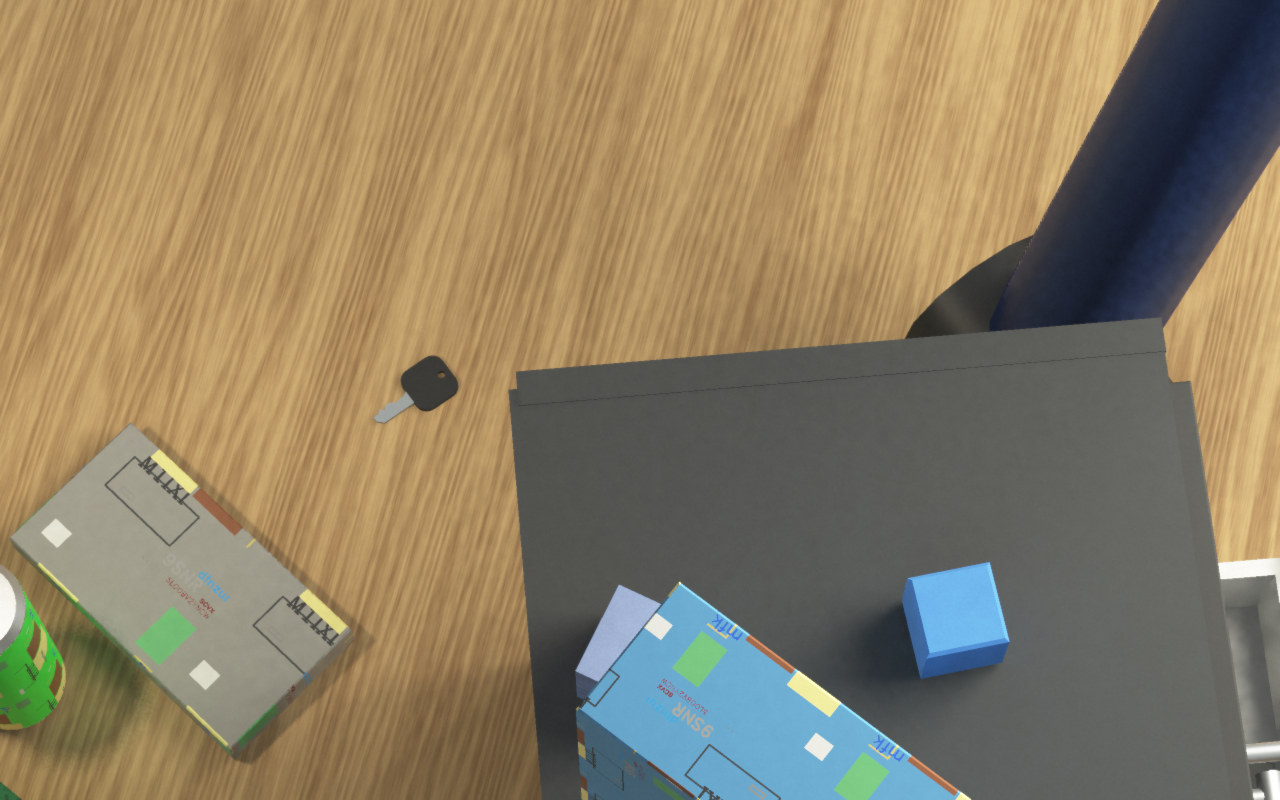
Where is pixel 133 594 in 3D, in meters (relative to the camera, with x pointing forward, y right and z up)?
(1.809, -0.258, -0.099)

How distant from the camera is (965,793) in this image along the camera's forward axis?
1.358 meters

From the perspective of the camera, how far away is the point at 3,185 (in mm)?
1908

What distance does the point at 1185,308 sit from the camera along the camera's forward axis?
74.20 inches

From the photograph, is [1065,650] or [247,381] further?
[247,381]

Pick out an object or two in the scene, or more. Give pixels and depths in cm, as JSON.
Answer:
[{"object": "key", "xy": [422, 388], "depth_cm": 186.6}, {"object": "cube", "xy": [955, 620], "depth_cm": 134.7}]

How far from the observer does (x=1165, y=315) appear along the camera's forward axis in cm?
162.4

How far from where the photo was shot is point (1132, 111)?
1485mm

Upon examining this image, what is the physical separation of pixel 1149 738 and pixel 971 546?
0.333ft

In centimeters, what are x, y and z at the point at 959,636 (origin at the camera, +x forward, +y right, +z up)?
(134.5, 12.1, -9.0)

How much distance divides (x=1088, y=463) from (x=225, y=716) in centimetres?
56.2

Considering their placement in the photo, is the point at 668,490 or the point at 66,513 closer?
the point at 668,490

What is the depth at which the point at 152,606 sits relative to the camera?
5.928 feet

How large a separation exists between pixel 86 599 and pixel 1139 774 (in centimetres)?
65.3

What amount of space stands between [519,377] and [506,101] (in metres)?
0.534

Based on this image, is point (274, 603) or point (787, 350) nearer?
point (787, 350)

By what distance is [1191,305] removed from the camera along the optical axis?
6.185ft

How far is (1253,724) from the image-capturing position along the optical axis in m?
1.705
